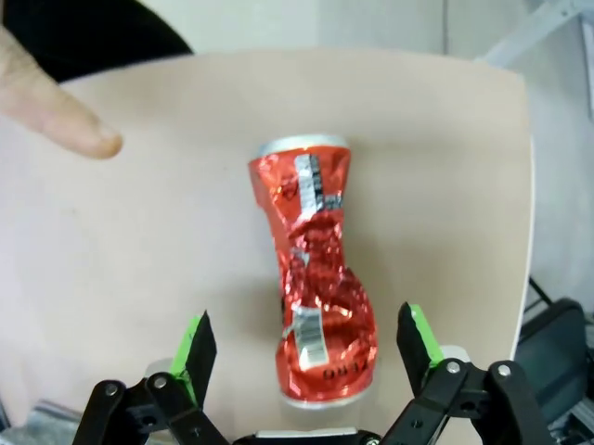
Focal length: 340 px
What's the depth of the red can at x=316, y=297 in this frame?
0.154 m

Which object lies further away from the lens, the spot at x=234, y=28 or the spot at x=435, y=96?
the spot at x=234, y=28

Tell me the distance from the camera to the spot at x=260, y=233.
0.196 m

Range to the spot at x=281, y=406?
0.205 m

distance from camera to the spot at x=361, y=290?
0.158 m

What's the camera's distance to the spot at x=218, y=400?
0.209 m

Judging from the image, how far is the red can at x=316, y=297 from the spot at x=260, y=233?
0.059 m

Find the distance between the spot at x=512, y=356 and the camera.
0.192 m

